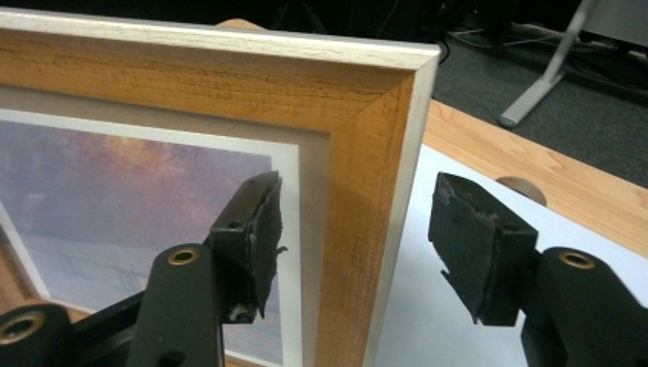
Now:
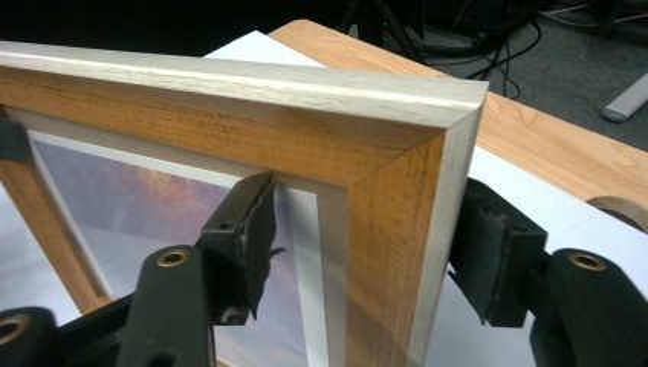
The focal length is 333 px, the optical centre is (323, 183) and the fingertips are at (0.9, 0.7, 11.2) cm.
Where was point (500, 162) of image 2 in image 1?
[427, 150]
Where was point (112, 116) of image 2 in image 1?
[84, 80]
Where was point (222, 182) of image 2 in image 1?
[204, 143]
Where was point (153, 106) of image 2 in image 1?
[139, 66]
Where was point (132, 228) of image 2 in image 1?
[87, 206]
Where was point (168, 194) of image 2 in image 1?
[140, 162]
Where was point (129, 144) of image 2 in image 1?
[97, 110]
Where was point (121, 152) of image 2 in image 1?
[85, 120]
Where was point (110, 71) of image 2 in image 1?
[98, 28]
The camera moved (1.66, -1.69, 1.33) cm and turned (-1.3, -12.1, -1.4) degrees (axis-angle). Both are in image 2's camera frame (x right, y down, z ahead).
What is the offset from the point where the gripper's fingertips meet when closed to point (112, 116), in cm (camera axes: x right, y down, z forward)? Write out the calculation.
Match in image 1: (84, 80)
Lens distortion: small
Corrected for the turn = (84, 80) rotated by (1.3, 12.1, 1.4) degrees = (179, 79)
Parallax in x = 179 - 112 = 67 px
Pixels from centre = 179 - 323 = -144 px
Depth = (focal length * move right - pixels from centre * move ahead) / parallax = (333 * 1.66 - (-144) * 1.33) / 67 = (552.78 - (-191.52)) / 67 = 744.3 / 67 = 11.1 cm
Right of the camera = (x - centre x) * depth / focal length = (112 - 323) * 11.1 / 333 = -7.0 cm
Down from the camera = (y - centre y) * depth / focal length = (116 - 183) * 11.1 / 333 = -2.2 cm
From the fingertips = (right, down, depth) - fingertips = (-7.0, -2.2, 11.1) - (0.9, 0.7, 11.2) = (-7.9, -2.9, -0.1) cm
Would the fingertips close on that exact spot? no
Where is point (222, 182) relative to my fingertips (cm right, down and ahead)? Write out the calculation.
Match in image 1: (204, 143)
Lens distortion: small
Corrected for the turn = (204, 143) rotated by (1.3, 12.1, 1.4) degrees = (280, 136)
Parallax in x = 280 - 222 = 58 px
Pixels from centre = 280 - 323 = -43 px
Depth = (focal length * move right - pixels from centre * move ahead) / parallax = (333 * 1.66 - (-43) * 1.33) / 58 = (552.78 - (-57.19)) / 58 = 609.97 / 58 = 10.5 cm
Right of the camera = (x - centre x) * depth / focal length = (222 - 323) * 10.5 / 333 = -3.2 cm
Down from the camera = (y - centre y) * depth / focal length = (182 - 183) * 10.5 / 333 = 0.0 cm
From the fingertips = (right, down, depth) - fingertips = (-3.2, 0.0, 10.5) - (0.9, 0.7, 11.2) = (-4.1, -0.7, -0.7) cm
Would the fingertips close on that exact spot? maybe
